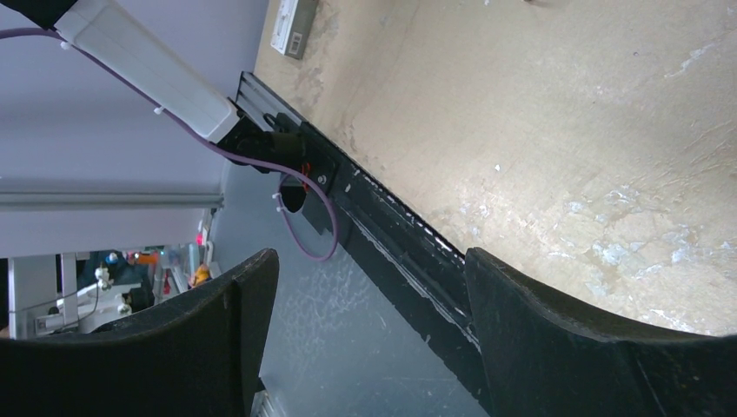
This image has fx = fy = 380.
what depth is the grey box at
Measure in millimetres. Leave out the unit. 578
